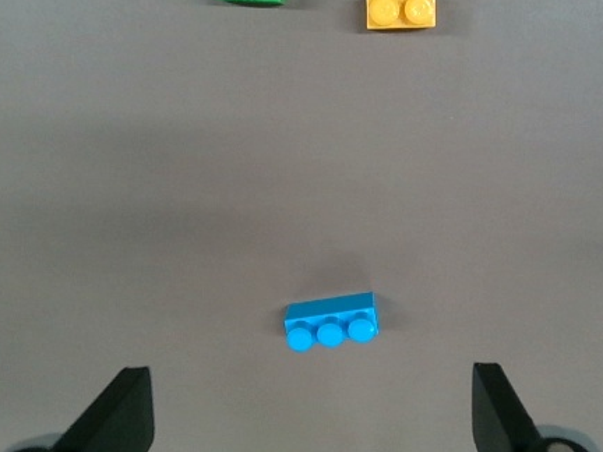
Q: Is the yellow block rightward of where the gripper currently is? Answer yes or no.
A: yes
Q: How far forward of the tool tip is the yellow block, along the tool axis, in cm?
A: Looks like 32.9 cm.
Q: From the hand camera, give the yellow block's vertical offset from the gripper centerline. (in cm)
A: Go 17.5 cm up.
